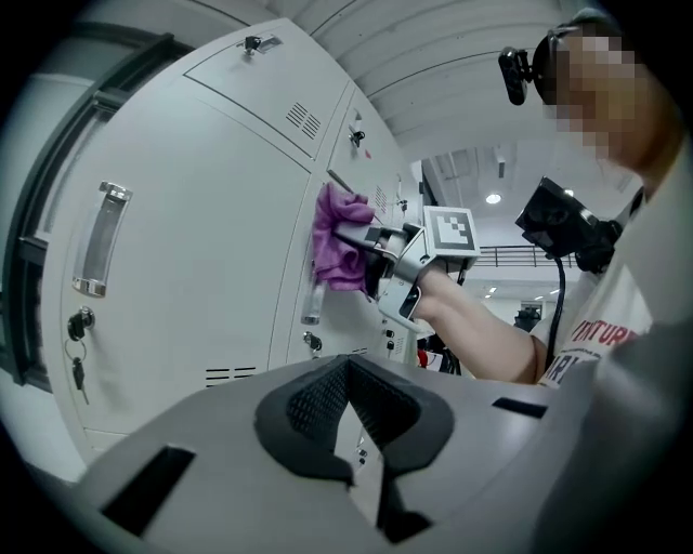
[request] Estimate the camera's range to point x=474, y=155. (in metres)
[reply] 3.129
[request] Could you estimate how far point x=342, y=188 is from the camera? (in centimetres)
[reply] 32.7
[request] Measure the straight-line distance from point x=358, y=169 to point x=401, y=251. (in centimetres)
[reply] 29.4
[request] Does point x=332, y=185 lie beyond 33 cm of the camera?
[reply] no
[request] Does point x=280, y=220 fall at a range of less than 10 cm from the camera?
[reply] no
